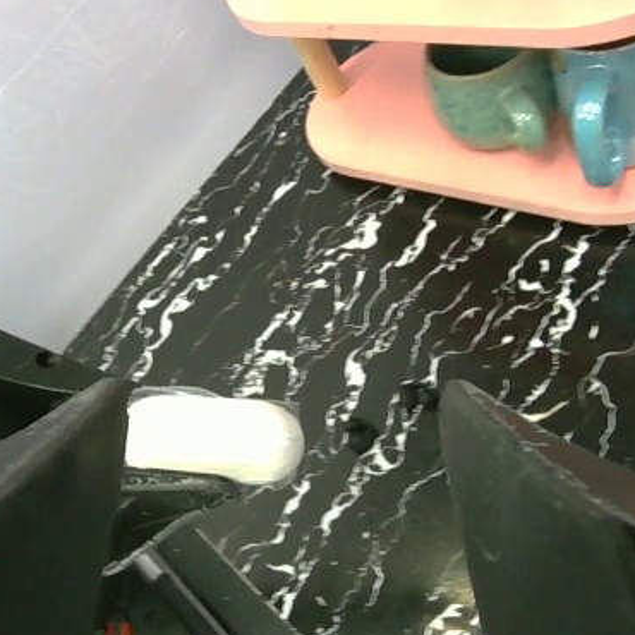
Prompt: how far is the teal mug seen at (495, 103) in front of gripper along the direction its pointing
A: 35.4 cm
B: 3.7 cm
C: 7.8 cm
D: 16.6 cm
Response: A: 35.4 cm

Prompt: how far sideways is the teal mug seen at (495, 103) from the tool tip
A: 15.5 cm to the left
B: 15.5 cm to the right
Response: B: 15.5 cm to the right

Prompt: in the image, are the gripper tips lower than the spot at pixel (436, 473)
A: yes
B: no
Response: B: no

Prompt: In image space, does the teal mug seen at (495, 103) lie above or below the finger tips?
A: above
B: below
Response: A: above

